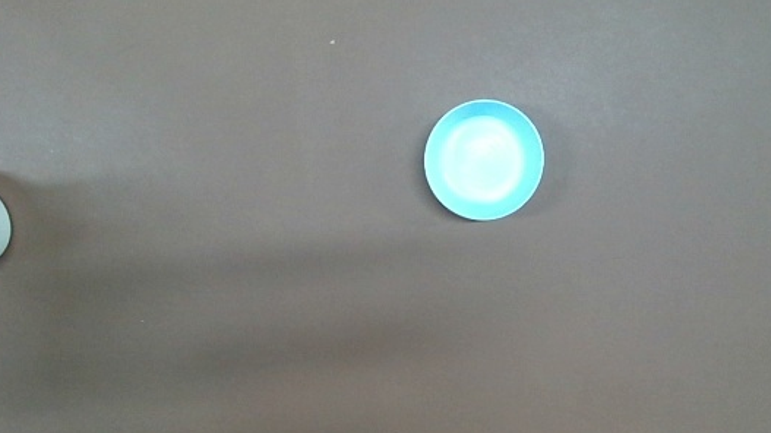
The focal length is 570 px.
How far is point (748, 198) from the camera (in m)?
0.603
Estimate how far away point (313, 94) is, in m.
0.602
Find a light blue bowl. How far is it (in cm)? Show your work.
Location: (484, 152)
Edges: (484, 100), (484, 220)
Apparent size = 220 − 100 = 120 px
Actual size ≈ 12.4 cm
Distance = focal length × actual size / apparent size = 570 × 12.4 / 120 = 58.9 cm
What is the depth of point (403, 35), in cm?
58.6
